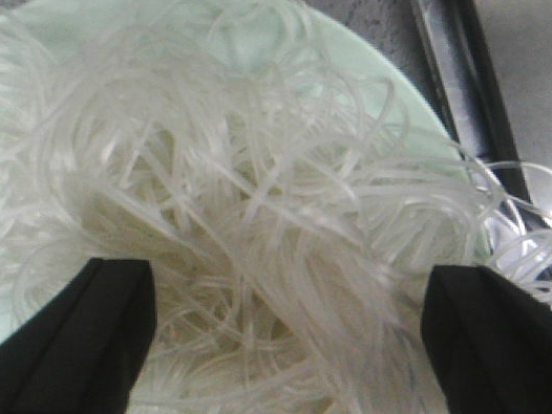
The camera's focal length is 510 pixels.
Where along the depth axis is the spot at (415, 351), counting from the camera?
Roughly 0.120 m from the viewpoint.

Where along the depth axis is the spot at (355, 30), counting from the camera?
Roughly 0.171 m from the viewpoint.

Where along the depth axis is the spot at (179, 53), counting from the camera?
Roughly 0.136 m from the viewpoint.

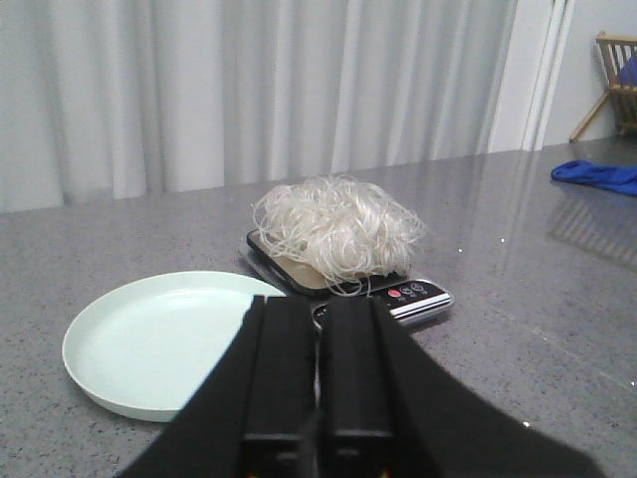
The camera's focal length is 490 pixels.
Where along the depth axis is the spot at (423, 291), counting from the camera?
Roughly 0.473 m from the viewpoint.

Where along the depth axis is the spot at (564, 83), counting from the camera?
Roughly 1.197 m from the viewpoint.

Where along the depth axis is the spot at (50, 50), counting from the camera?
Roughly 0.621 m from the viewpoint.

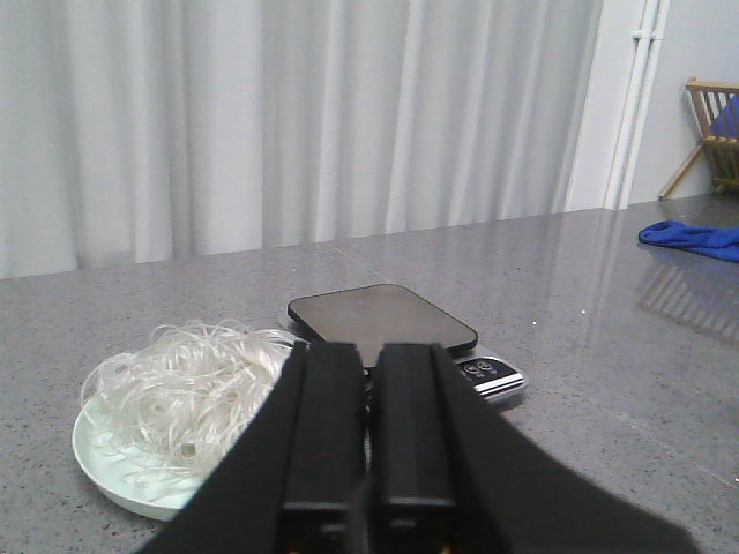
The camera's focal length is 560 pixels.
Where along the depth axis is the spot at (234, 264), counting from the camera?
Roughly 0.740 m from the viewpoint.

Where along the depth axis is the spot at (544, 172), counting from the camera?
Roughly 1.121 m from the viewpoint.

Where along the depth axis is the spot at (410, 154), counting from the camera?
Roughly 0.915 m from the viewpoint.

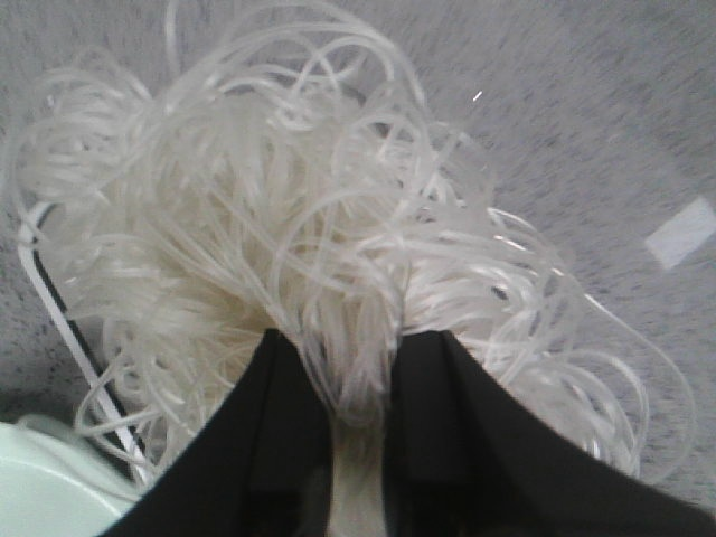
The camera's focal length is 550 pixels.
Where along the depth axis is the spot at (670, 167), counting from the camera?
Roughly 0.296 m from the viewpoint.

Where along the depth axis is the spot at (143, 512), counting from the camera?
Roughly 0.065 m from the viewpoint.

Where along the depth axis is the spot at (479, 144), counting from the camera?
Roughly 0.272 m from the viewpoint.

